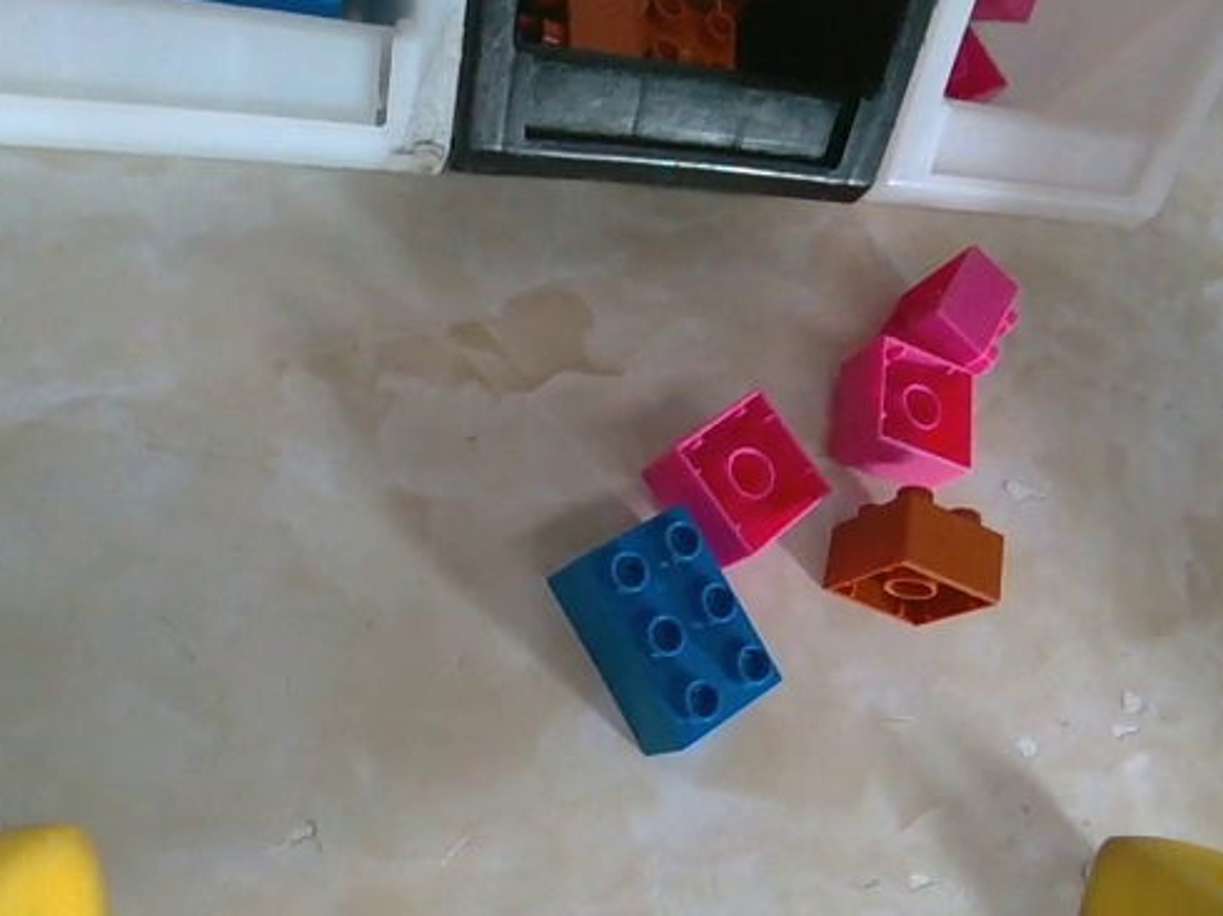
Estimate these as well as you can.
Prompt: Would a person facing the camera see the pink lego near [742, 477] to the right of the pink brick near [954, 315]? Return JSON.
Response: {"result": "yes"}

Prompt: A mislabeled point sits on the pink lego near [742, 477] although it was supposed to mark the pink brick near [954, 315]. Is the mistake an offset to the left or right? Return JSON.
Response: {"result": "left"}

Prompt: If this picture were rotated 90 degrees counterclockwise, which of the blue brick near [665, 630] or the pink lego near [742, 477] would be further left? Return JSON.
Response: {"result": "the pink lego"}

